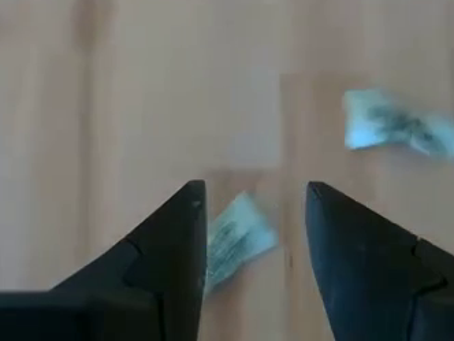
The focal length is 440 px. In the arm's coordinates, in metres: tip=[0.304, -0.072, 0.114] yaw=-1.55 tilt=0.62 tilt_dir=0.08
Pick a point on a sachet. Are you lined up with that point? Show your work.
Sachet: at (238, 241)
Spot straight below the gripper: (248, 222)
Offset right in the picture ≈ -0.005 m
Offset up in the picture ≈ -0.009 m
Picture right, in the arm's axes = (cos(yaw), sin(yaw)) = (cos(-1.55), sin(-1.55)) = (0.021, -1.000)
Picture up, in the arm's axes = (-sin(yaw), cos(yaw)) = (1.000, 0.021)
Move = offset right · picture right + offset up · picture up = -0.005 · (0.021, -1.000) + (-0.009) · (1.000, 0.021) = (-0.009, 0.005) m
Target = tip + move = (0.304, -0.072) + (-0.009, 0.005) = (0.295, -0.067) m
Length of the move = √((-0.009)² + 0.005²) = 0.010 m
Lined up (within 0.02 m)? 0.010 < 0.02, so yes
